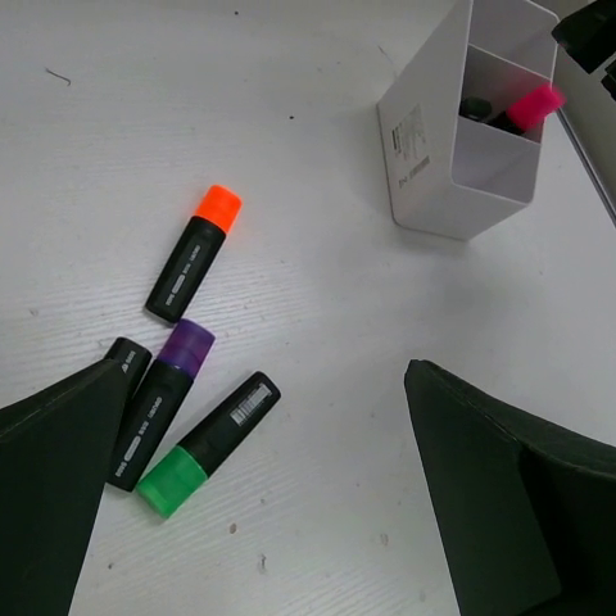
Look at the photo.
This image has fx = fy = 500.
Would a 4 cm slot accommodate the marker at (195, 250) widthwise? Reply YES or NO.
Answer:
YES
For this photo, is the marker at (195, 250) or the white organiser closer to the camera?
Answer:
the marker
